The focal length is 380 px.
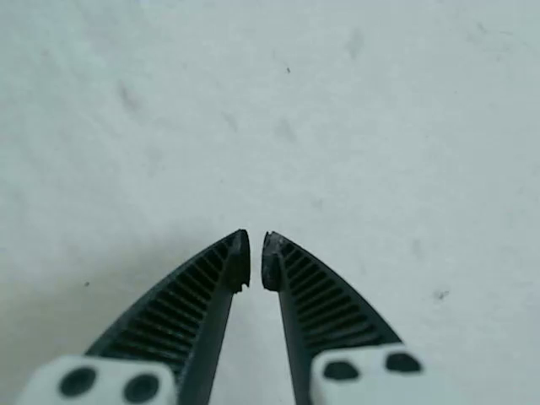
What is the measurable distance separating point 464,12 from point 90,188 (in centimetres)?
19.4

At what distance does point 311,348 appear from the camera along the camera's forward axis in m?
0.09

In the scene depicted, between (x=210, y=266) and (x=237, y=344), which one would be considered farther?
(x=237, y=344)

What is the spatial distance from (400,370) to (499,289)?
0.410 ft

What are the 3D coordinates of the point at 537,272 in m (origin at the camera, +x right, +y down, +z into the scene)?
(0.126, 0.035, 0.178)

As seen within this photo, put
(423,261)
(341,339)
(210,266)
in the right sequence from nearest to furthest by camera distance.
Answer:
(341,339) < (210,266) < (423,261)

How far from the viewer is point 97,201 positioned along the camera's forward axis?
0.14 m

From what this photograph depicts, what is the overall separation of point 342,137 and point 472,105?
70 millimetres

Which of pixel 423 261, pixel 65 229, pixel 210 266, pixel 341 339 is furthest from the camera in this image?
pixel 423 261

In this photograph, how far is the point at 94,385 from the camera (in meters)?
0.07

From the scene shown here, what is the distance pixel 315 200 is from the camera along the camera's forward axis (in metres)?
0.16

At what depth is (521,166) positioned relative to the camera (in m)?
0.18

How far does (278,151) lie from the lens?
15.9cm

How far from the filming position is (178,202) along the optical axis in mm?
147

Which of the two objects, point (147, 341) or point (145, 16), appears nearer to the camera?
point (147, 341)

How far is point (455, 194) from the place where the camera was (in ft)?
0.57

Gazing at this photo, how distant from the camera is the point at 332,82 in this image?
0.17 m

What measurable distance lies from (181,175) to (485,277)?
0.458ft

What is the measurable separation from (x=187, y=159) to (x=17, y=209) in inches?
2.43

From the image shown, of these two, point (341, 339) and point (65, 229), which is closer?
point (341, 339)

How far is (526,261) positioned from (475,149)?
5.7cm

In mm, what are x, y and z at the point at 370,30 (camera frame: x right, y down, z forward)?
(49, -77, 179)

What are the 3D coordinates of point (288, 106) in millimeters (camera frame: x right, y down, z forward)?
(10, -39, 164)
